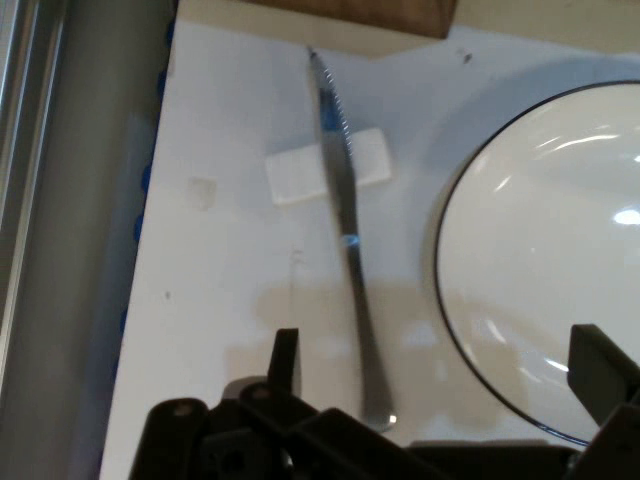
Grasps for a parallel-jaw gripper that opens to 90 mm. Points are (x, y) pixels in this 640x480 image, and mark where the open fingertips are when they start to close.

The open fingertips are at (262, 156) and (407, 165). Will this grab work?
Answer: Yes

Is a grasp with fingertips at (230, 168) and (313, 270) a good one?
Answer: No

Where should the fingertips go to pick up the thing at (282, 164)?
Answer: [[301, 123], [358, 225]]

